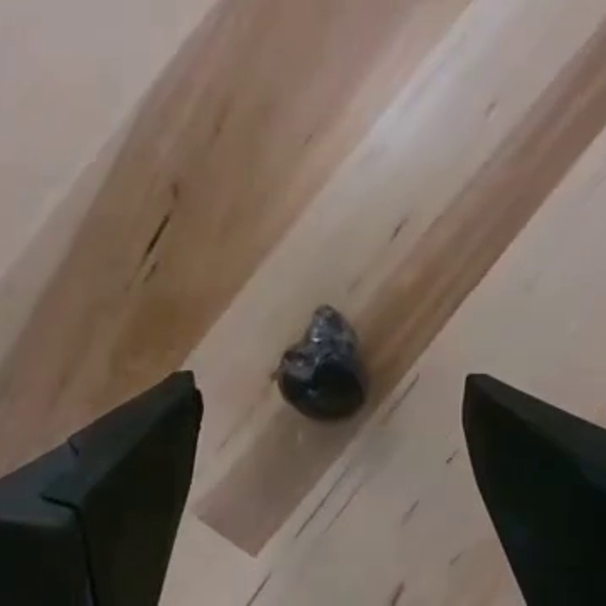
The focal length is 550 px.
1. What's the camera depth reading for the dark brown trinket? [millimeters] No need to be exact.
123 millimetres
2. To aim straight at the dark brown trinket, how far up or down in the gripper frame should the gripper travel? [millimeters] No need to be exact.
1 millimetre up
